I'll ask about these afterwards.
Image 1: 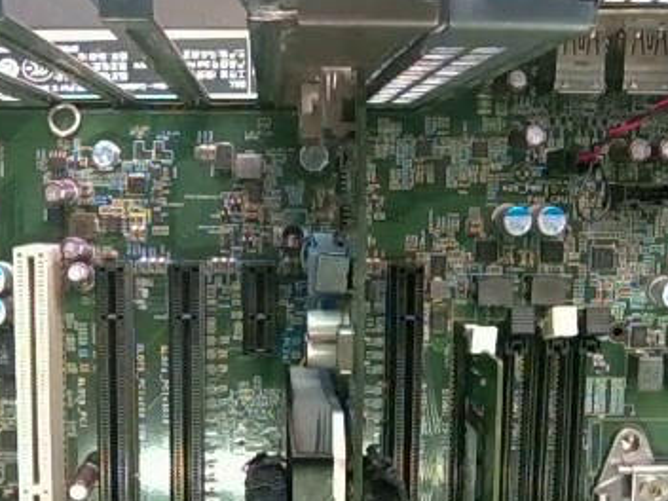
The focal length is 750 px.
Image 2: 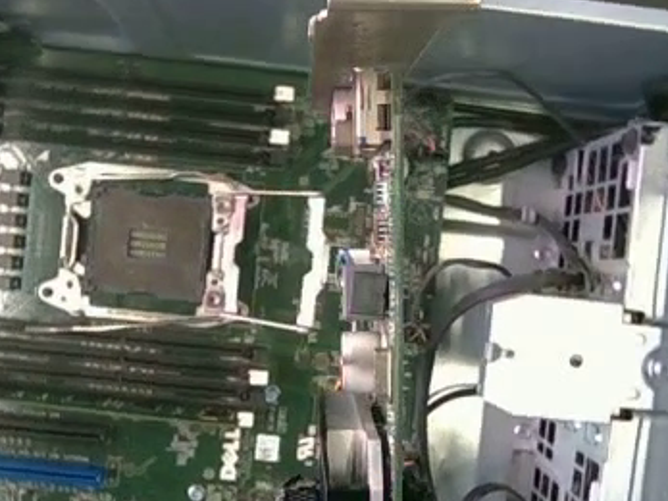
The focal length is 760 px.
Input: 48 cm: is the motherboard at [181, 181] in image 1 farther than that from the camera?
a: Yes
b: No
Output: b
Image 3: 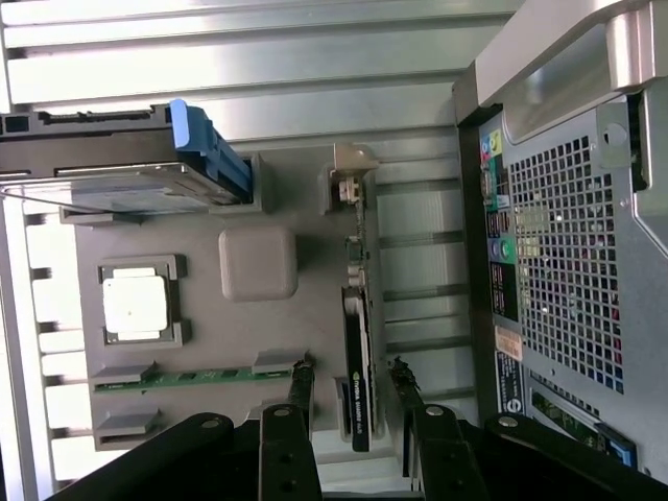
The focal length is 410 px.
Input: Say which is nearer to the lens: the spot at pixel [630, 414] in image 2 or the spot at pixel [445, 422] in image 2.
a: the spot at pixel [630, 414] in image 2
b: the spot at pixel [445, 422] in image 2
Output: a
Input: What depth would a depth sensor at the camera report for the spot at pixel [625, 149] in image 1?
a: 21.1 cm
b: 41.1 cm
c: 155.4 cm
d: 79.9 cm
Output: a
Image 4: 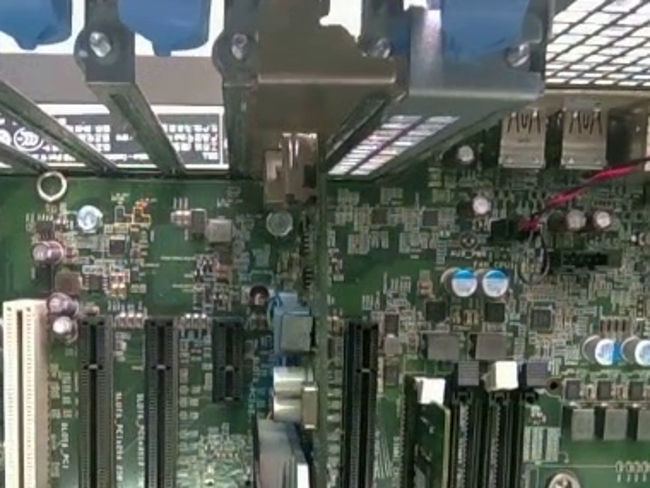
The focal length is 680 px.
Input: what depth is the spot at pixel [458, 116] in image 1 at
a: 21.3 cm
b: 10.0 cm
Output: a
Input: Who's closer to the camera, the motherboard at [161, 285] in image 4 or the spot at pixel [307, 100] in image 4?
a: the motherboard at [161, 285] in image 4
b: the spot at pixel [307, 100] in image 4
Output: b
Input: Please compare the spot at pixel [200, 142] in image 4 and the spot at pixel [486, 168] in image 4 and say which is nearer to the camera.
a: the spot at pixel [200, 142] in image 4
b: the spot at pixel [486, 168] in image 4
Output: a
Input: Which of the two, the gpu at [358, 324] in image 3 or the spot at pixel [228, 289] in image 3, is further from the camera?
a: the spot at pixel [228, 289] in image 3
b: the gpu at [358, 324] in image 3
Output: b
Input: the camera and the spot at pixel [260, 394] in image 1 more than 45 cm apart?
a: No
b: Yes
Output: a
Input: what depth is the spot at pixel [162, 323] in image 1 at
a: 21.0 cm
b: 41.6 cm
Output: a
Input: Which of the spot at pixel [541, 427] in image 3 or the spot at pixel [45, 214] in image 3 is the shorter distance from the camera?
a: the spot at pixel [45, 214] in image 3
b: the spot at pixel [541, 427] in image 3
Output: b
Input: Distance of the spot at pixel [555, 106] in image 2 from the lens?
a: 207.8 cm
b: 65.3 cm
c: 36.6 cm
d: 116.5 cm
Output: c
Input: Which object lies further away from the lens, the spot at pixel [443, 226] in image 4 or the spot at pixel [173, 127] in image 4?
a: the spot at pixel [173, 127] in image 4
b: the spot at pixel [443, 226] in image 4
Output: b
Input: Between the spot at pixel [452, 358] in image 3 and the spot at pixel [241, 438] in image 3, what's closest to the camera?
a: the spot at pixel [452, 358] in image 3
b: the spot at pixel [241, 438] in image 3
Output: b
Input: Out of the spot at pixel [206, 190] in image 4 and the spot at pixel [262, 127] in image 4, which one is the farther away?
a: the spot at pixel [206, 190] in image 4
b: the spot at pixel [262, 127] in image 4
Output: a
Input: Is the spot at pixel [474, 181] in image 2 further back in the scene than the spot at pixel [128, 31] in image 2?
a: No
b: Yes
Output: b
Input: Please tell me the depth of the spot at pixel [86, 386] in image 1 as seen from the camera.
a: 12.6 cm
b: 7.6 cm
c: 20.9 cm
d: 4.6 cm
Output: c
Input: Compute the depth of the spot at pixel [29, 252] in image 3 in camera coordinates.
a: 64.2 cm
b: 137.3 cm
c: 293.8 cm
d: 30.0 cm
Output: d
